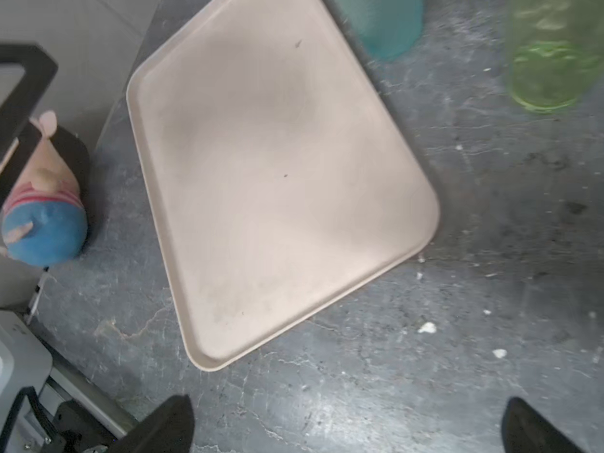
The gripper must shift which way to line up with the beige tray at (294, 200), left or right?
left
how much further does the gripper need to advance to be level with the beige tray
Use centimetres. Digits only.
23.5
